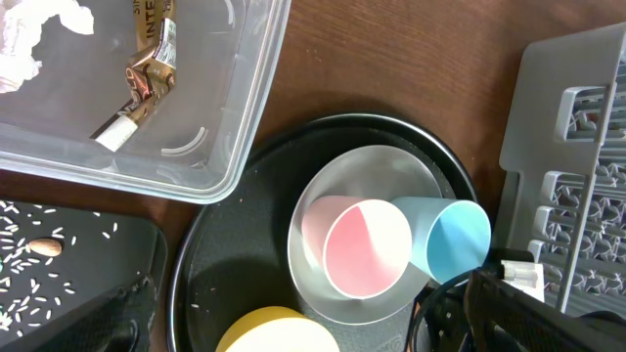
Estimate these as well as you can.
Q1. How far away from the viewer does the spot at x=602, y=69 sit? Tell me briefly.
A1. About 13.1 inches from the camera.

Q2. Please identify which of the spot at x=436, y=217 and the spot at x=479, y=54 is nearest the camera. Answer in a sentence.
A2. The spot at x=436, y=217 is in front.

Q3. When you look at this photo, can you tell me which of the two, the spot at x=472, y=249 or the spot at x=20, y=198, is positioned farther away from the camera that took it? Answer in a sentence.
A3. I'd go with the spot at x=472, y=249.

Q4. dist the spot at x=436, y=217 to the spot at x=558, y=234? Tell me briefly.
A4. Roughly 7.2 inches in a straight line.

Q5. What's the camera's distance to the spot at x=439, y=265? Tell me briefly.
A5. Approximately 11.9 inches.

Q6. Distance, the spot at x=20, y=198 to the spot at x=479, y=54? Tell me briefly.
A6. roughly 18.8 inches

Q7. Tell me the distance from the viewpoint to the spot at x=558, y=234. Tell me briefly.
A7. Looks like 13.6 inches.

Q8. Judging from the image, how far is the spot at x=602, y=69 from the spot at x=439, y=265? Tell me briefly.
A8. About 10.7 inches, straight-line.

